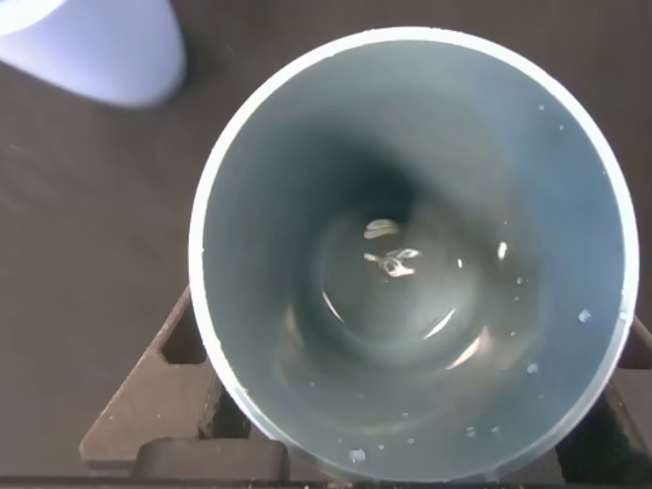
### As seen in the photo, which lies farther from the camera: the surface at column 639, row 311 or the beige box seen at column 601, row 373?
Beige box not found

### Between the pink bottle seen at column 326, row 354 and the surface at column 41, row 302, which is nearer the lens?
Can't see any pink bottle

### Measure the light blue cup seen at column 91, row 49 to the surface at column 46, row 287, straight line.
5.2 inches

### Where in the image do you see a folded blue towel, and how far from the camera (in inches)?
Folded blue towel not found

